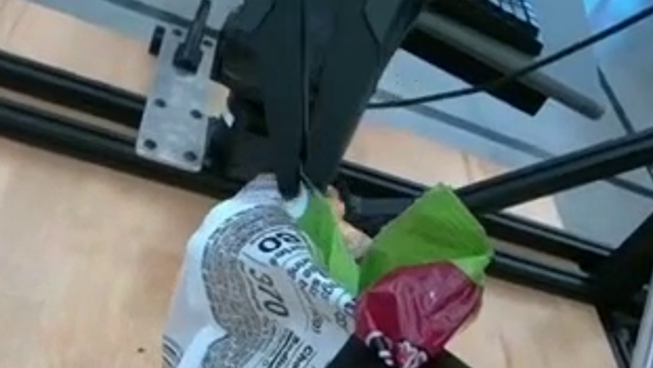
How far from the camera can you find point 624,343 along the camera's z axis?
0.60 metres

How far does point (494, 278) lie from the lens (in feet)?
1.98

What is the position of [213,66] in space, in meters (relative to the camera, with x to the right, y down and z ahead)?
(-0.099, -0.102, 0.603)

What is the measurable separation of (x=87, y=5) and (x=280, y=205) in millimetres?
2294

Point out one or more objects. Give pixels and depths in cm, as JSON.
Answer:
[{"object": "packet", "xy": [259, 329], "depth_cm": 12.8}]

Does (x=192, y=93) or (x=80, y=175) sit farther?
(x=192, y=93)

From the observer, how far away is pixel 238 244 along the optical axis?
133 millimetres

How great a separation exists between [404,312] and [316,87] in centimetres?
7.4

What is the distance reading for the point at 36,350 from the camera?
1.241 feet

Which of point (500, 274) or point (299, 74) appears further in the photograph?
point (500, 274)

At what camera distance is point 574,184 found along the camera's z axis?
0.53 m

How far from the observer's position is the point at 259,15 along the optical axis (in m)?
0.15

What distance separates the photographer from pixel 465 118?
7.962 feet

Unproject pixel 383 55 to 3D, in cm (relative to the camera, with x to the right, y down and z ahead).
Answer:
(1.3, -2.9, 15.8)

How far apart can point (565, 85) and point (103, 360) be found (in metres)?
0.62

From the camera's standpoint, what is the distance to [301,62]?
0.504ft

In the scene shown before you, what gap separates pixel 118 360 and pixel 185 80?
0.27m

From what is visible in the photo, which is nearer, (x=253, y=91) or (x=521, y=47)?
(x=253, y=91)
